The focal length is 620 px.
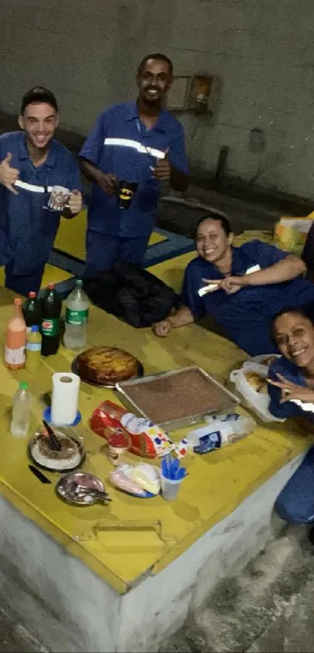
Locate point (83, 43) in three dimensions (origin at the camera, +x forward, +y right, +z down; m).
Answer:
(6.84, -0.81, -3.13)

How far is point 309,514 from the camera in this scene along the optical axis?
2182mm

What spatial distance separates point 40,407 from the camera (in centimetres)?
204

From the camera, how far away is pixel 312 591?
2006 millimetres

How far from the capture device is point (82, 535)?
156 centimetres

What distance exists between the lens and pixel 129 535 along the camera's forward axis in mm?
1595

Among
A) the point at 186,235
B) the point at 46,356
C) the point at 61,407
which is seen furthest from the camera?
the point at 186,235

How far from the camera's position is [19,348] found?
218 centimetres

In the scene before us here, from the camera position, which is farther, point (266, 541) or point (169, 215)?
point (169, 215)

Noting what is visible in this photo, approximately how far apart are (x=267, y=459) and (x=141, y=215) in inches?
72.1

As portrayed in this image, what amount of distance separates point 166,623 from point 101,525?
37 centimetres

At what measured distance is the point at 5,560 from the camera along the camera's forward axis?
1.81 m

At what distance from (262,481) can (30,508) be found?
0.70 metres

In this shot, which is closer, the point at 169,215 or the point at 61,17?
the point at 169,215

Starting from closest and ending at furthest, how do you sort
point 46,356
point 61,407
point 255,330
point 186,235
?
point 61,407, point 46,356, point 255,330, point 186,235

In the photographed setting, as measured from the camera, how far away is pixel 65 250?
4043mm

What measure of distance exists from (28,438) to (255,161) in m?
4.75

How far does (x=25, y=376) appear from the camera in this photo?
2191 mm

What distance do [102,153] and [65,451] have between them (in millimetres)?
1934

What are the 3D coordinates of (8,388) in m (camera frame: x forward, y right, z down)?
(2.10, -0.50, 0.21)

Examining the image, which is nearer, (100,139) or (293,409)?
(293,409)

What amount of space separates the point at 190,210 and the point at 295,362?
3.55 metres

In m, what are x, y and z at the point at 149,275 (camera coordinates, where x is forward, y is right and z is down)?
(2.93, -0.04, -0.24)
